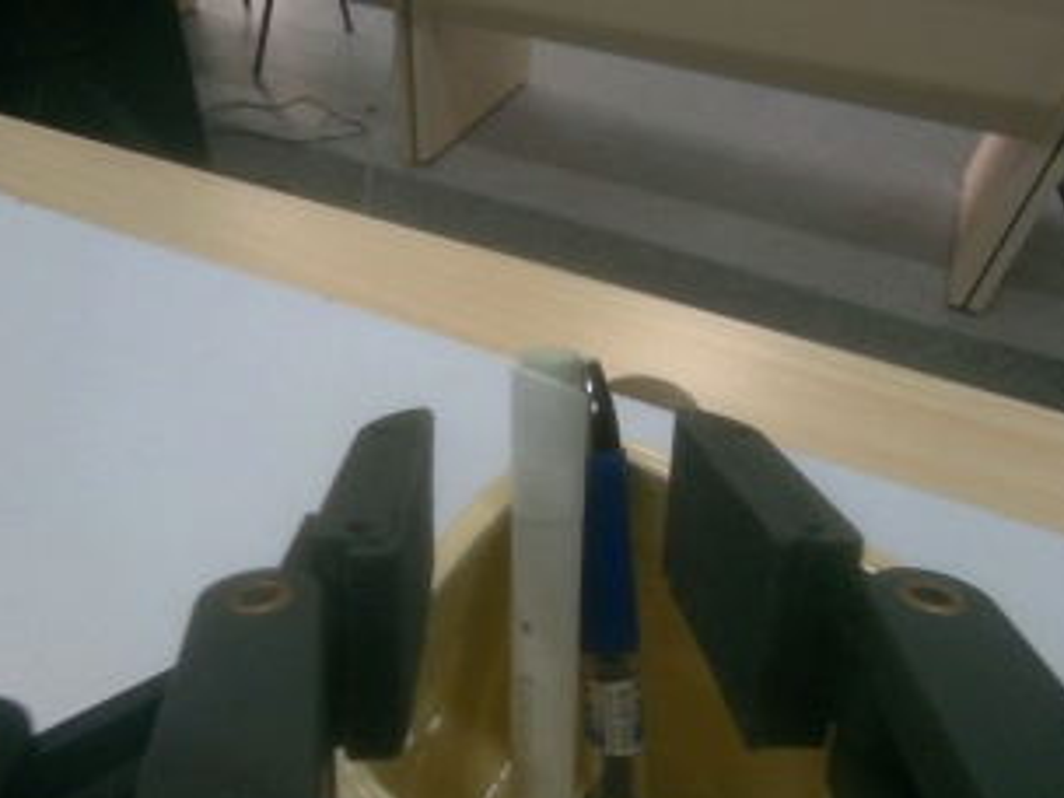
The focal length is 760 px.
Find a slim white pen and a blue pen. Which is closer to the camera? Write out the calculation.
Slim white pen: pixel (551, 400), depth ~ 9.9 cm
Blue pen: pixel (607, 579), depth ~ 12.6 cm
Compare the depths: 9.9 < 12.6
Closer to the camera: slim white pen
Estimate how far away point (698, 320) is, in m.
0.385
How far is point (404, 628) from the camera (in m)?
0.077
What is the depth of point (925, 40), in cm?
120.5
